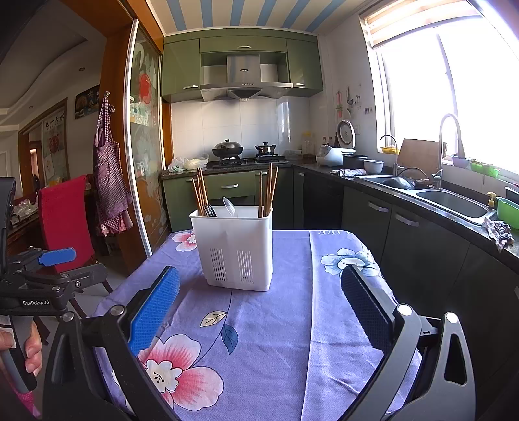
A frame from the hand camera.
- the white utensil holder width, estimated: 13.9 centimeters.
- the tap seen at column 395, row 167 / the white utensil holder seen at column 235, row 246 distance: 126.5 centimeters.
